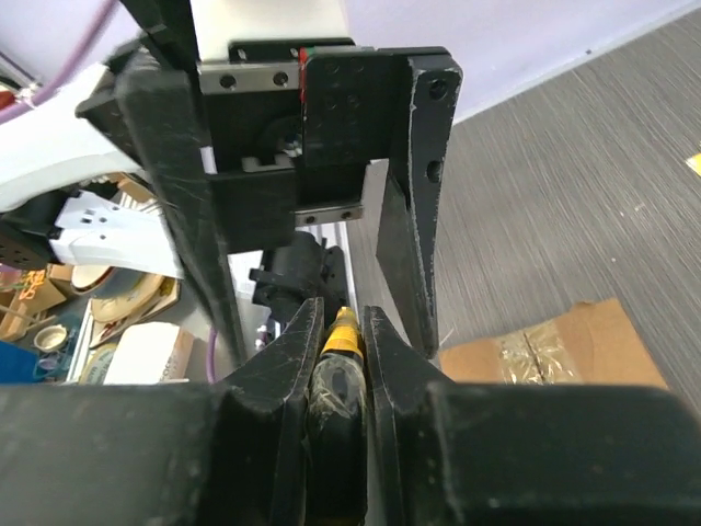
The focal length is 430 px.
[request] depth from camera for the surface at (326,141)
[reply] roughly 18.4 cm
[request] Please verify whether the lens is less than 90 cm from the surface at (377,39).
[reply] yes
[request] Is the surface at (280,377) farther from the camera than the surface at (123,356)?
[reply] no
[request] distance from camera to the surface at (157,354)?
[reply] roughly 58.0 cm
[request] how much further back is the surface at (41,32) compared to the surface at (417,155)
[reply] roughly 36.2 cm
